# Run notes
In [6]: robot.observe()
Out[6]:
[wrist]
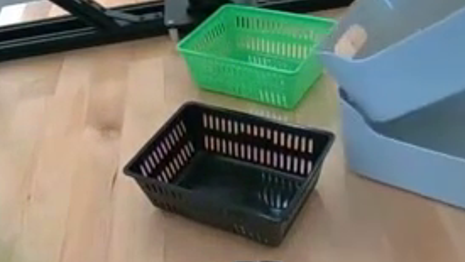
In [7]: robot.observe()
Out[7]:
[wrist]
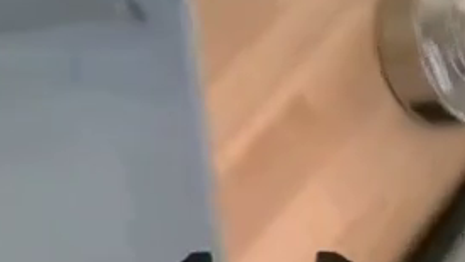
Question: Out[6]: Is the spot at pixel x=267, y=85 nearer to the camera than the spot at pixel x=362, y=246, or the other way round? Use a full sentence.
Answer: In the depth comparison of the spot at pixel x=362, y=246 and the spot at pixel x=267, y=85, the closer one is the spot at pixel x=362, y=246.

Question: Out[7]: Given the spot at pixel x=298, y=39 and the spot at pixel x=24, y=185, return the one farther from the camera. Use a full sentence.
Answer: Measured from the camera, the farther of the spot at pixel x=298, y=39 and the spot at pixel x=24, y=185 is the spot at pixel x=298, y=39.

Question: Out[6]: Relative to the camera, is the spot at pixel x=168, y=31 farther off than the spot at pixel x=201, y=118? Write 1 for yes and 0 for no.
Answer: 1

